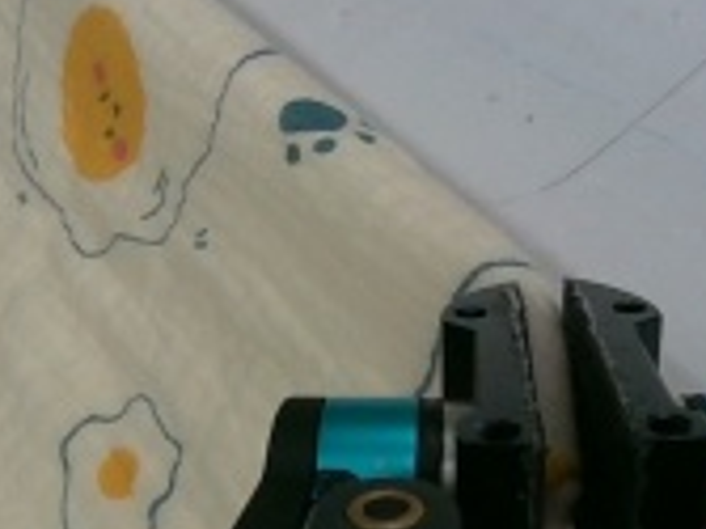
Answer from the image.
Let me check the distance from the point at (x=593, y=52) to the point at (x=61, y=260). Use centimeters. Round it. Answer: about 12 centimeters
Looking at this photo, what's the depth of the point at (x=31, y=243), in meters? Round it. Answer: about 0.22 meters
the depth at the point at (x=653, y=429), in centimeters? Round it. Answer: about 7 centimeters
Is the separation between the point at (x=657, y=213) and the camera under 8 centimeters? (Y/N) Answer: N
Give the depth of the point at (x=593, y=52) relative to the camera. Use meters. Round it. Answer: about 0.19 meters
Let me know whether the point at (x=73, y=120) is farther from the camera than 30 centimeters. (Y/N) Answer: N
